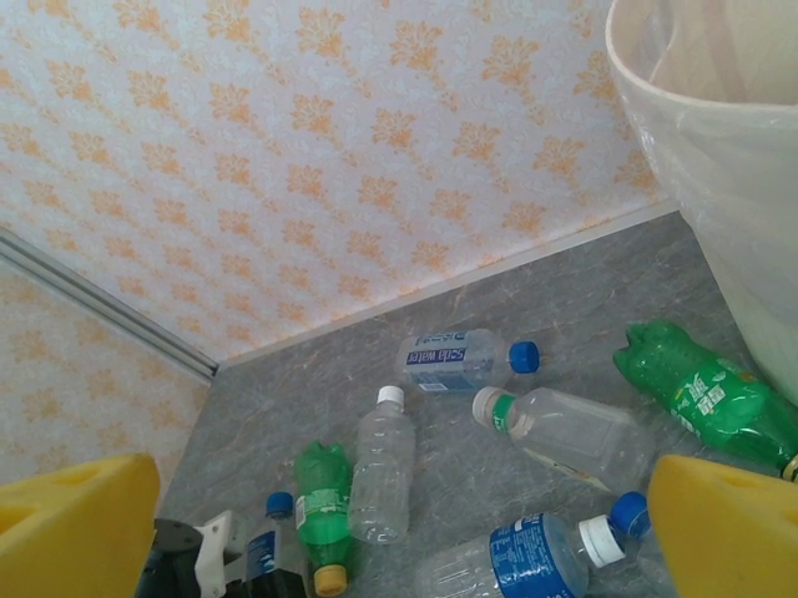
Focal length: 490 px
Should the photographer's focus distance for the blue-labelled bottle at x=466, y=361 be set nearer or farther compared with that for the green bottle at x=718, y=401?
farther

In a camera frame with z pointing forward, is the z-offset from the blue-labelled bottle at x=466, y=361 to the green bottle at x=718, y=401 negative or positive?
negative

